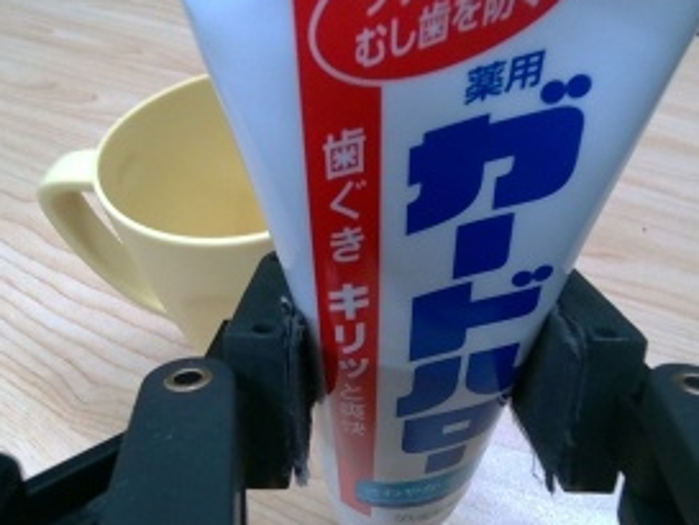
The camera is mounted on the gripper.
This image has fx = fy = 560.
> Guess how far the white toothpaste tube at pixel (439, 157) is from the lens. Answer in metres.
0.056 m
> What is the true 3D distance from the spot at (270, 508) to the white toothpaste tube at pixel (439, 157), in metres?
0.168 m
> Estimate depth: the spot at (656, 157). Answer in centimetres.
29.9 cm
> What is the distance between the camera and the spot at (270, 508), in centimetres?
19.0 cm
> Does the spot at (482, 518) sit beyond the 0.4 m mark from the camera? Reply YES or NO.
NO
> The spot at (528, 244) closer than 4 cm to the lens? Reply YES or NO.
NO
